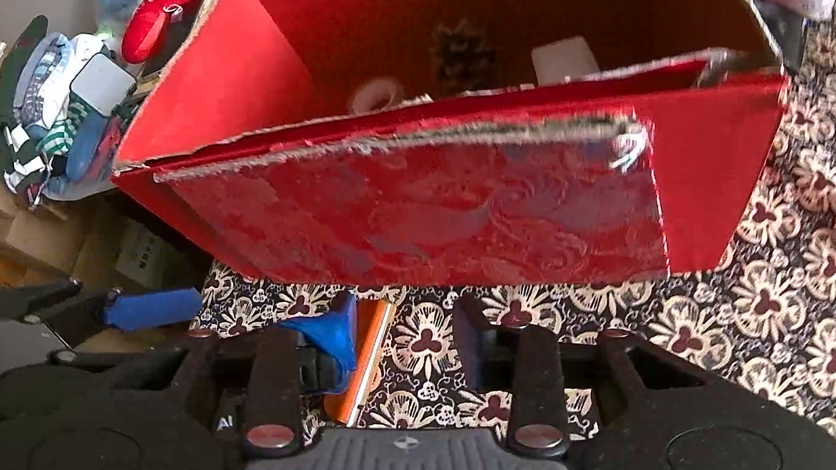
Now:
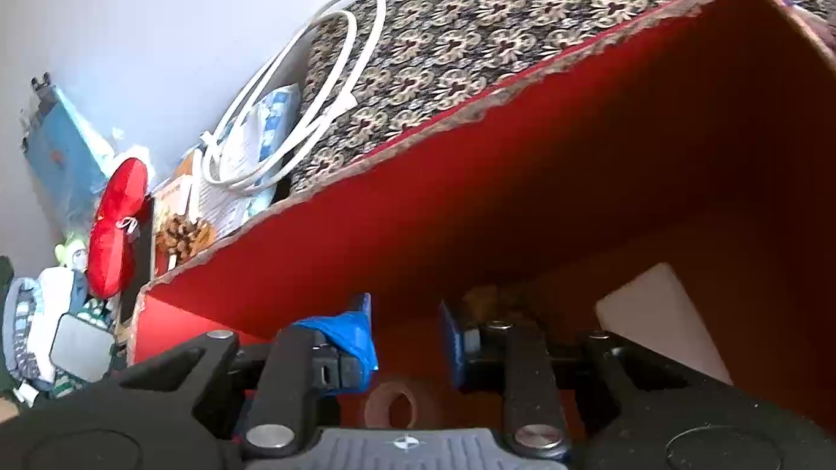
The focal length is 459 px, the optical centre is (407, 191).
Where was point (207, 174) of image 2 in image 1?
out of view
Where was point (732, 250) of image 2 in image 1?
[630, 51]
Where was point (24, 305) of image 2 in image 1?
[51, 55]
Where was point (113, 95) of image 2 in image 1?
out of view
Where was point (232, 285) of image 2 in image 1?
out of view
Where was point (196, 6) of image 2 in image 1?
out of view
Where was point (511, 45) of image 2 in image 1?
out of view
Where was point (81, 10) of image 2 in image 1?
out of view
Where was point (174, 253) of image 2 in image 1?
hidden
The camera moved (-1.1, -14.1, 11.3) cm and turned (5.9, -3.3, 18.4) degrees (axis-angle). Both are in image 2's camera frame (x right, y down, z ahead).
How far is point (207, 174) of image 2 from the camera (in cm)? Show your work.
Same point in image 1: out of view, so can't triangulate
Depth by eye ≈ 50.2 cm
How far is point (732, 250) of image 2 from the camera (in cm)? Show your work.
Same point in image 1: (630, 51)
Lens distortion: too large to triangulate
Depth by eye ≈ 16.7 cm
